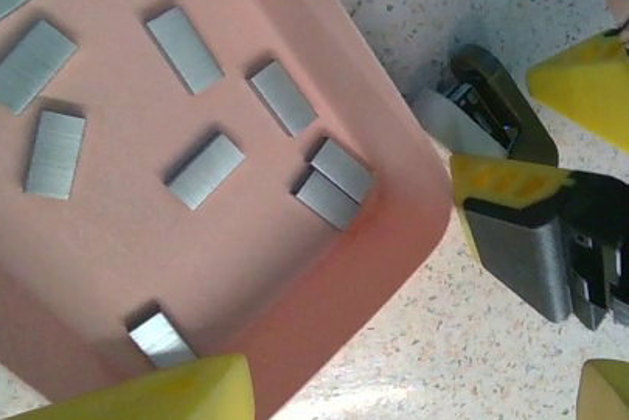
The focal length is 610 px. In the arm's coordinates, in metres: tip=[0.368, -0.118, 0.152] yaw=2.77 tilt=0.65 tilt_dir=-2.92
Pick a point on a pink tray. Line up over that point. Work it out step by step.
Pink tray: pixel (376, 262)
Where the gripper would land: (202, 222)
Error right in the picture ~ 0.056 m
Error up in the picture ~ -0.017 m
Picture right, in the arm's axes = (cos(yaw), sin(yaw)) = (cos(2.77), sin(2.77)) = (-0.932, 0.363)
Picture up, in the arm's axes = (-sin(yaw), cos(yaw)) = (-0.363, -0.932)
Move = error right * picture right + error up * picture up = 0.056 * (-0.932, 0.363) + (-0.017) * (-0.363, -0.932) = (-0.046, 0.036) m
New position = tip + move = (0.368, -0.118) + (-0.046, 0.036) = (0.322, -0.082) m
Length of the move = sqrt((-0.046)**2 + 0.036**2) = 0.058 m
Lined up to begin with (within 0.02 m)? 0.058 >= 0.02, so no
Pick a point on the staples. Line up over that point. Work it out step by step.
Staples: pixel (188, 52)
Where the gripper would land: (202, 222)
Error right in the picture ~ -0.002 m
Error up in the picture ~ 0.058 m
Picture right, in the arm's axes = (cos(yaw), sin(yaw)) = (cos(2.77), sin(2.77)) = (-0.932, 0.363)
Picture up, in the arm's axes = (-sin(yaw), cos(yaw)) = (-0.363, -0.932)
Move = error right * picture right + error up * picture up = -0.002 * (-0.932, 0.363) + 0.058 * (-0.363, -0.932) = (-0.019, -0.055) m
New position = tip + move = (0.368, -0.118) + (-0.019, -0.055) = (0.349, -0.173) m
Length of the move = sqrt((-0.019)**2 + (-0.055)**2) = 0.058 m
Lined up to begin with (within 0.02 m)? 0.058 >= 0.02, so no
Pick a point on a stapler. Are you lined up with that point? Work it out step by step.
Stapler: pixel (476, 106)
Where the gripper would land: (202, 222)
Error right in the picture ~ 0.103 m
Error up in the picture ~ 0.039 m
Picture right, in the arm's axes = (cos(yaw), sin(yaw)) = (cos(2.77), sin(2.77)) = (-0.932, 0.363)
Picture up, in the arm's axes = (-sin(yaw), cos(yaw)) = (-0.363, -0.932)
Move = error right * picture right + error up * picture up = 0.103 * (-0.932, 0.363) + 0.039 * (-0.363, -0.932) = (-0.110, 0.001) m
New position = tip + move = (0.368, -0.118) + (-0.110, 0.001) = (0.258, -0.117) m
Length of the move = sqrt((-0.110)**2 + 0.001**2) = 0.110 m
Lined up (within 0.02 m)? 0.110 >= 0.02, so no
